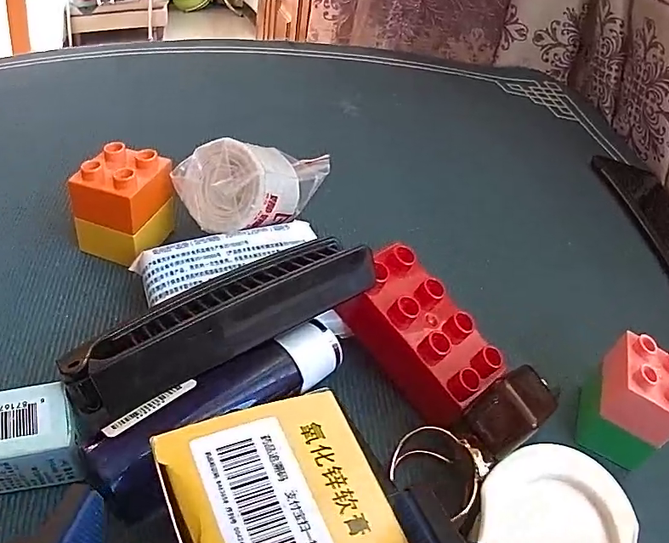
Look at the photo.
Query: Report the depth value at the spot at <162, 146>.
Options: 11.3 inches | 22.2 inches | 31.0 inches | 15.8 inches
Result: 11.3 inches
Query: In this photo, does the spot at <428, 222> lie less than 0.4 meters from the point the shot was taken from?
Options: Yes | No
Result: Yes
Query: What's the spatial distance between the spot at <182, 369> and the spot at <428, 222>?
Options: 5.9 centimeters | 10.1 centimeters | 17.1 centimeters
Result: 17.1 centimeters
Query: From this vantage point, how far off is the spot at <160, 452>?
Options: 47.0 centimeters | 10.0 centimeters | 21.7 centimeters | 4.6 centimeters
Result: 10.0 centimeters
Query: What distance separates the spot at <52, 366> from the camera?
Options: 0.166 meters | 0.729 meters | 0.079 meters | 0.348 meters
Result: 0.166 meters
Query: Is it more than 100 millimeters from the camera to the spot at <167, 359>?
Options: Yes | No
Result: Yes
